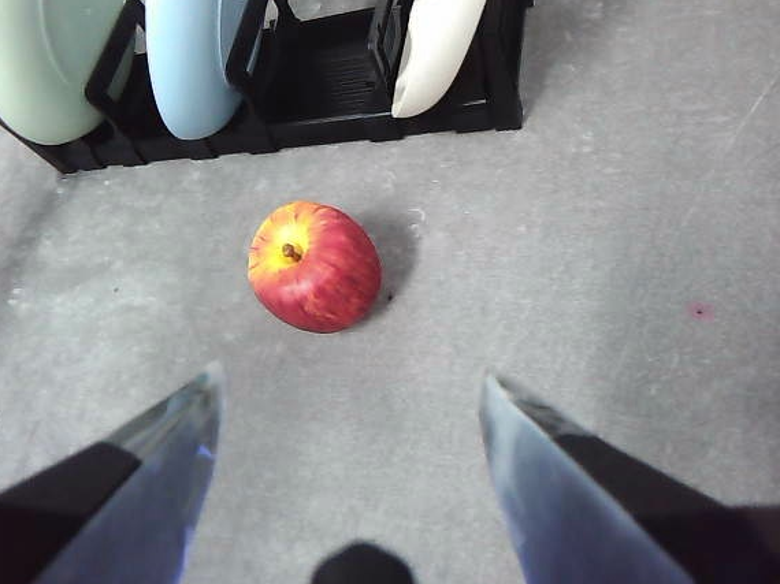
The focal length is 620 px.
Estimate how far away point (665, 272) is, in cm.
31.2
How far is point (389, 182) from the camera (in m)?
0.406
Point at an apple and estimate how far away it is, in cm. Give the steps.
Position in the image: (312, 267)
Edge pixels: (253, 237), (376, 298)
Size in pixels = √((376 − 253)² + (298 − 237)²) = 137 px
Actual size ≈ 7.7 cm
Distance = focal length × actual size / size in pixels = 620 × 7.7 / 137 = 34.8 cm
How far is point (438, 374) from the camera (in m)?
0.334
